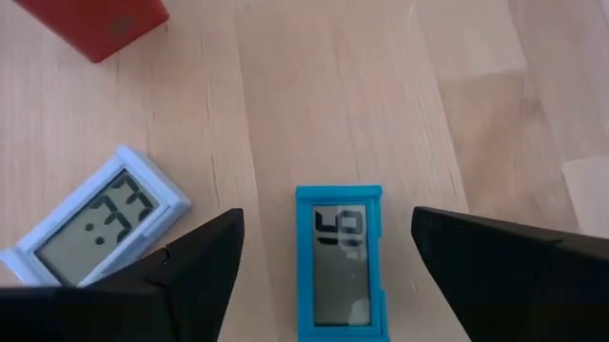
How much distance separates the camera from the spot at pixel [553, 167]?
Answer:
0.144m
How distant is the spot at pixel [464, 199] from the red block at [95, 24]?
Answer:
0.180m
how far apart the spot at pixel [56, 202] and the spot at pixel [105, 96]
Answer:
0.053m
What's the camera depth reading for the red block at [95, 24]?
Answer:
0.131m
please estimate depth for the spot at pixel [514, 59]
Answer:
0.153m
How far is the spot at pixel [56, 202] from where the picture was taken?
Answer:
0.137m
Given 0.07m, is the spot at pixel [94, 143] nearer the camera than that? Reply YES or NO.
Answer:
NO
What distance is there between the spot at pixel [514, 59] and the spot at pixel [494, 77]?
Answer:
0.015m
